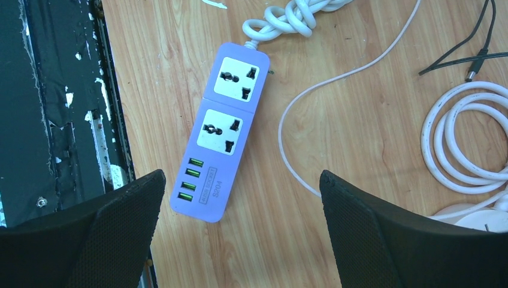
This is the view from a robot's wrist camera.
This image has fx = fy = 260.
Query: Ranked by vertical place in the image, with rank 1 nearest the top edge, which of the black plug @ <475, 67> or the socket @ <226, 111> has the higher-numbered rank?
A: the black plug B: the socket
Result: B
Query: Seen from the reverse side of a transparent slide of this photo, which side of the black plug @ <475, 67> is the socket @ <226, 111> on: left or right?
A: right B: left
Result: A
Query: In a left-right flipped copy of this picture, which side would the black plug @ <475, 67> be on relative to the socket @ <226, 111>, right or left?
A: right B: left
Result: B
